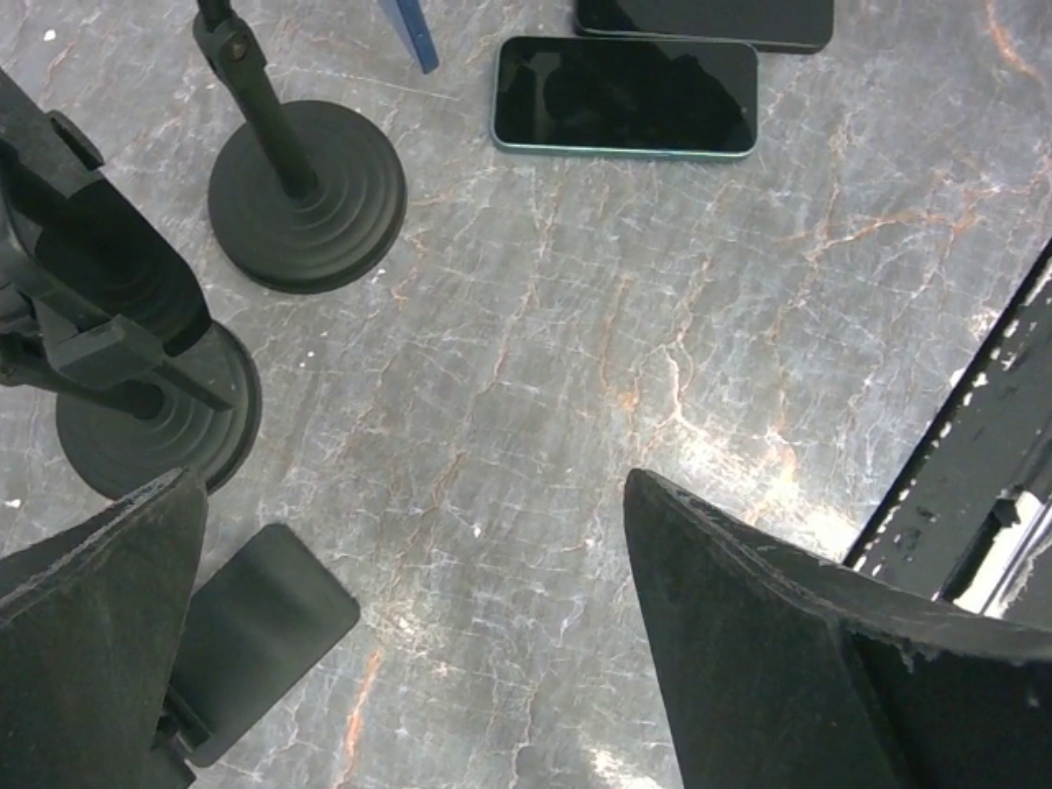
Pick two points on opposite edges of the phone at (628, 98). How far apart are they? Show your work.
Physical size ≈ 14.6 cm
Edge pixels: (494, 94), (757, 102)
Size in the image = √((757 − 494)² + (102 − 94)²) = 263 px
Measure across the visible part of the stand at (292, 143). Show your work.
Physical size ≈ 9.3 cm
Edge pixels: (223, 149), (385, 137)
Size in the image = √((385 − 223)² + (149 − 137)²) = 162 px
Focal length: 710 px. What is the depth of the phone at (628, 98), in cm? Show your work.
Depth = focal length × physical size / size in the image = 710 × 14.6 / 263 = 39.4 cm
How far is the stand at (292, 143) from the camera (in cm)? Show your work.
Depth = focal length × physical size / size in the image = 710 × 9.3 / 162 = 40.8 cm
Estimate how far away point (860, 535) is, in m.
0.362
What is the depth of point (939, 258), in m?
0.381
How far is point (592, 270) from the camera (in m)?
0.393
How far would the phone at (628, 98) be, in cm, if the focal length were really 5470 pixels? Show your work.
Depth = focal length × physical size / size in the image = 5470 × 14.6 / 263 = 303.7 cm
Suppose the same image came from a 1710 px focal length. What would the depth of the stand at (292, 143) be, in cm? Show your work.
Depth = focal length × physical size / size in the image = 1710 × 9.3 / 162 = 98.2 cm
